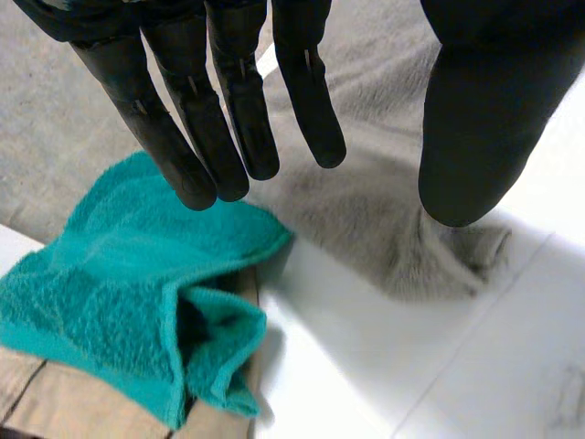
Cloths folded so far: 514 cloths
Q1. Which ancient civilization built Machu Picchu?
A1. Machu Picchu was built by the Inca, though in the 15th century rather than in ancient times.

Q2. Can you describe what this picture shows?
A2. A black robotic hand reaches over a white surface where a grey cloth lies, with a crumpled teal cloth at the left.

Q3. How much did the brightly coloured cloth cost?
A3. I can't tell what it cost from the photo.

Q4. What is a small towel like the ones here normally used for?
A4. It is normally used for drying or wiping things.

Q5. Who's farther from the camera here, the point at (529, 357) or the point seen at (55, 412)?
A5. point seen at (55, 412)

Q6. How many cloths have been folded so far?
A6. 514 cloths

